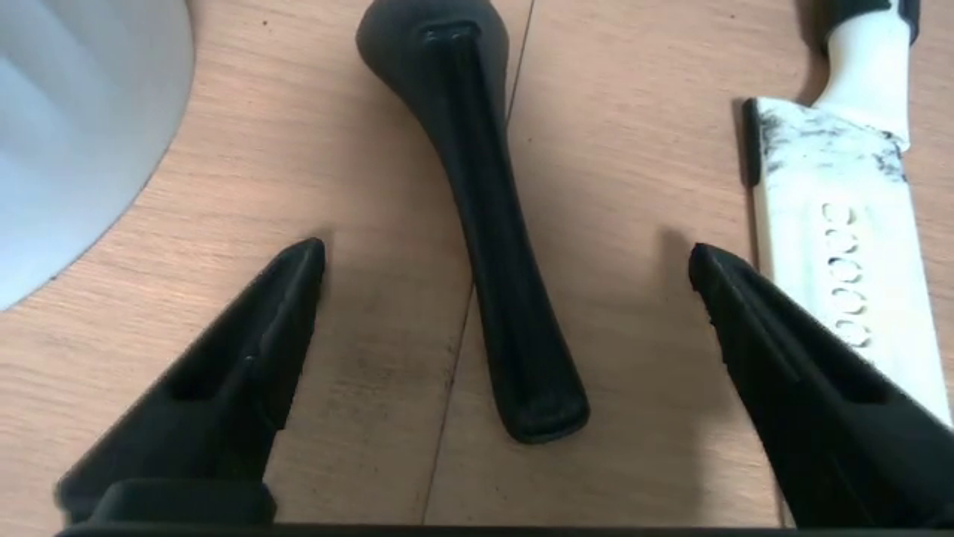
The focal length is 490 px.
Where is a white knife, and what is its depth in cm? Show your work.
Pixel: (857, 224)
Endpoints: (752, 229), (914, 214)
Span in pixels = √((914 - 752)² + (229 - 214)²) = 163 px
Real span ≈ 4.8 cm
Depth = focal length · real span / span in pixels = 490 · 4.8 / 163 = 14.4 cm
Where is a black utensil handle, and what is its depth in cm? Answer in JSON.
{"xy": [485, 224], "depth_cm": 13.2}
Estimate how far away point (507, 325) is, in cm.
12.6
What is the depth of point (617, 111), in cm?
15.8
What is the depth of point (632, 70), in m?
0.162
